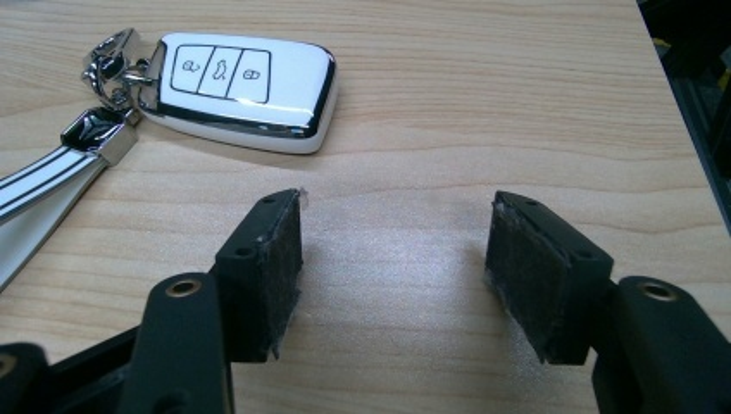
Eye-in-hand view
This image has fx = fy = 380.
[request] What's the depth of the car key @ [245, 81] in this frame?
[reply] About 12.1 cm.
[request] Range to point [412, 163]?
[reply] About 12.7 cm.
[request] Let me know the depth of point [240, 345].
[reply] About 6.9 cm.
[request] How far off is point [97, 178] from whoever took this picture?
[reply] About 12.2 cm.
[request] i need the depth for point [288, 338]
[reply] About 9.8 cm.
